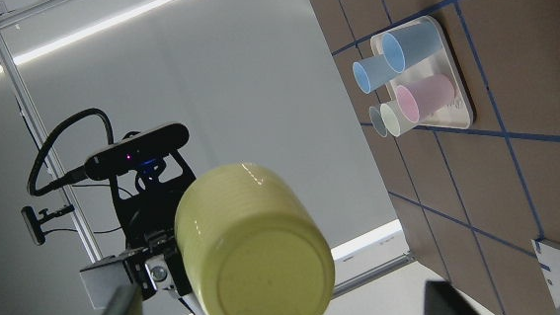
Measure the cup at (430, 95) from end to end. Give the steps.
Physical span ≈ 10.2 cm
Endpoints: (399, 106), (453, 88)
Apparent span = √((453 - 399)² + (106 - 88)²) = 57 px
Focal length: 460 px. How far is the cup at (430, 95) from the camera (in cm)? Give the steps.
Depth = focal length × physical span / apparent span = 460 × 10.2 / 57 = 82.3 cm
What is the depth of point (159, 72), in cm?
259.5
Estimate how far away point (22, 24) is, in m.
1.442
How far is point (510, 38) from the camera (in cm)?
65.3
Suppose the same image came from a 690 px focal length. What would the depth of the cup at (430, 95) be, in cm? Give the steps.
Depth = focal length × physical span / apparent span = 690 × 10.2 / 57 = 123.5 cm
